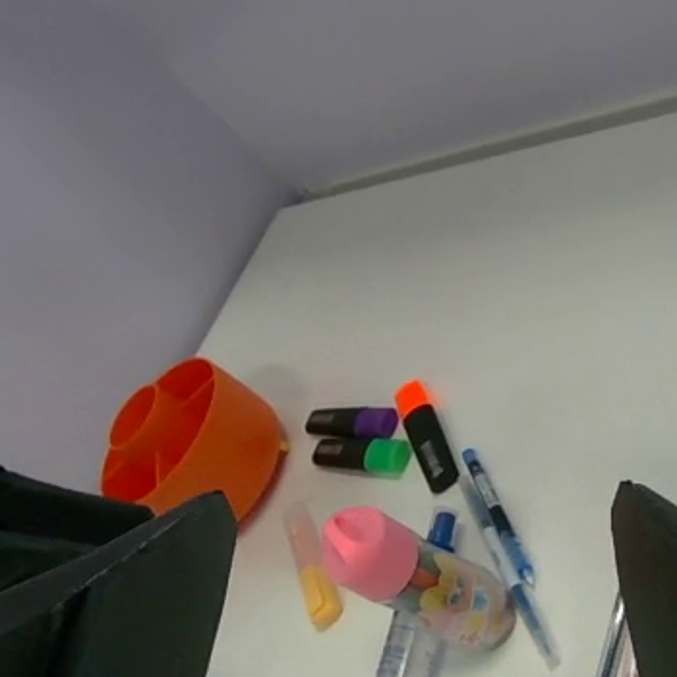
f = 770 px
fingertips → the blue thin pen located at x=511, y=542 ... 13 in
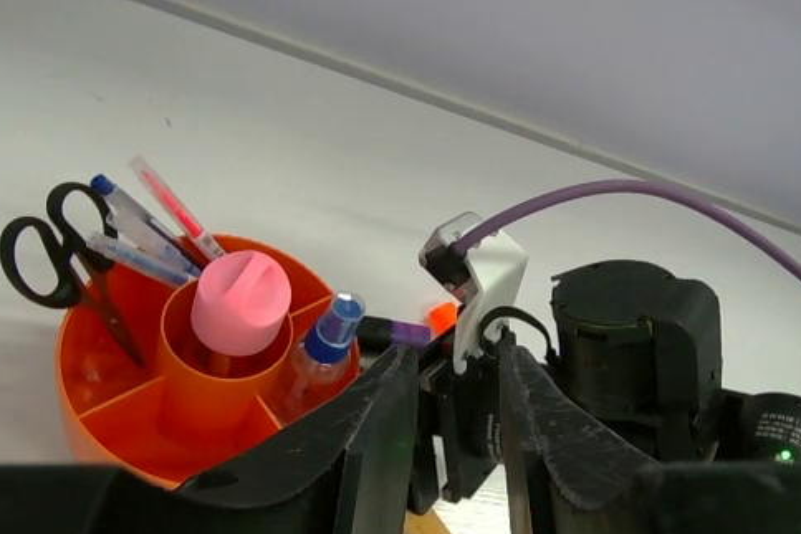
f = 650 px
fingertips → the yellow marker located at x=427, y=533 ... 12 in
